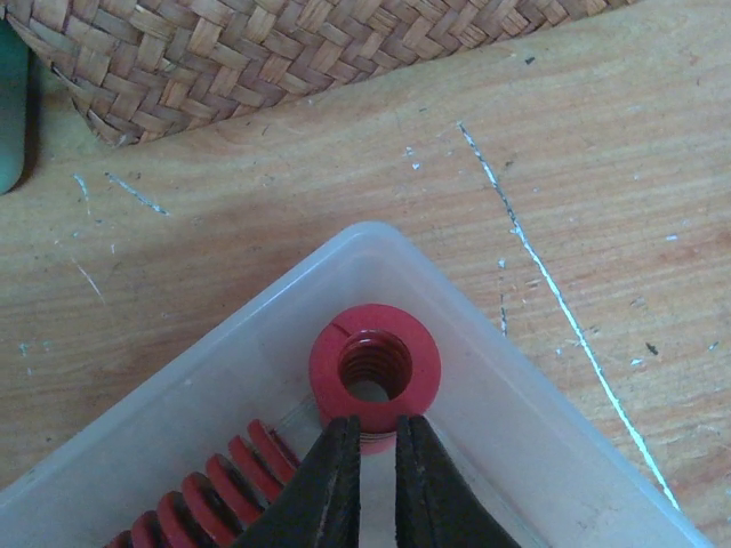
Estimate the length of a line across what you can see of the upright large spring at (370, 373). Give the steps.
True size ≈ 3.4 cm
Opposite edges: (323, 421), (421, 323)
Apparent size = √((421 - 323)² + (421 - 323)²) = 139 px
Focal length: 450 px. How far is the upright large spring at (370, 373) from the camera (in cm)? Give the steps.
Distance = focal length × true size / apparent size = 450 × 3.4 / 139 = 11.0 cm
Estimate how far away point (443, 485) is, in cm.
6.3
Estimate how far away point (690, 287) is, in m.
0.167
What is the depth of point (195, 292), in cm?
16.3
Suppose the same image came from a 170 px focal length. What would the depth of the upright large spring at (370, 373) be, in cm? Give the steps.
Distance = focal length × true size / apparent size = 170 × 3.4 / 139 = 4.2 cm
